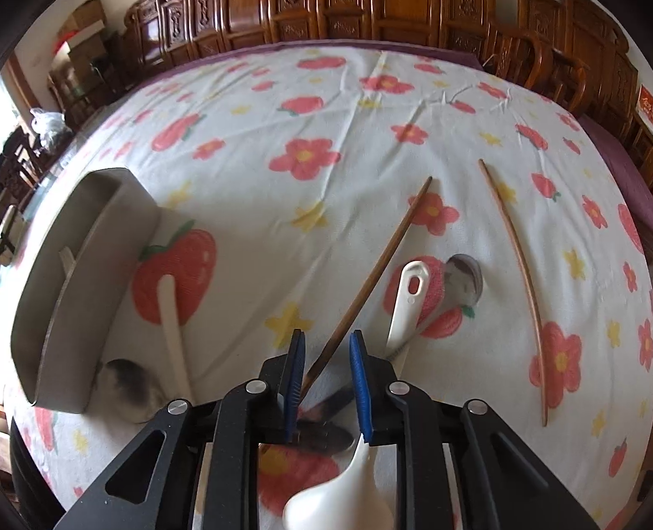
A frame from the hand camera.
1. At what distance from the camera does the point at <280, 211> appear?
It's about 0.173 metres away.
2. What's the distance between the white ladle at <406, 303> and the point at <163, 212>?
Straight line: 0.205 metres.
3. How far apart, point to point, are the point at <142, 178> and the point at <280, 211>?
It comes to 0.193 metres.
